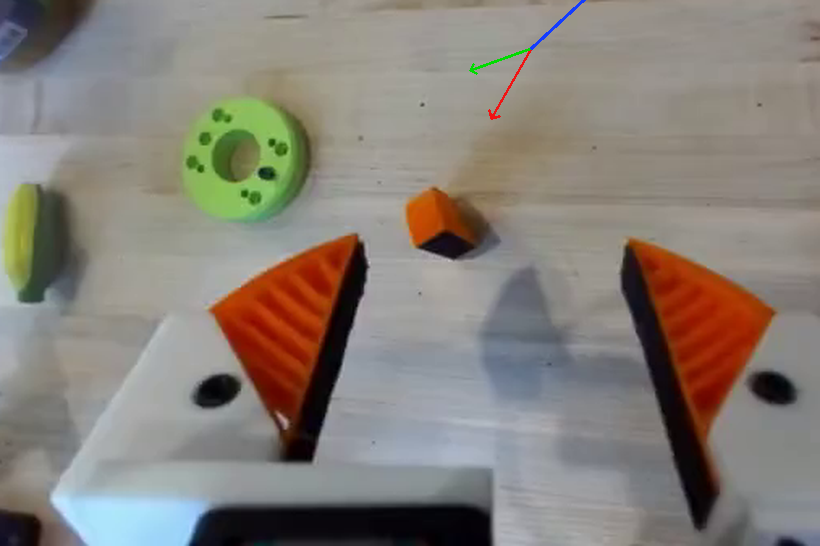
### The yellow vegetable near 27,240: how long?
Looks like 8.8 centimetres.

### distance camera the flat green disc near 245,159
Roughly 42.9 centimetres from the viewpoint.

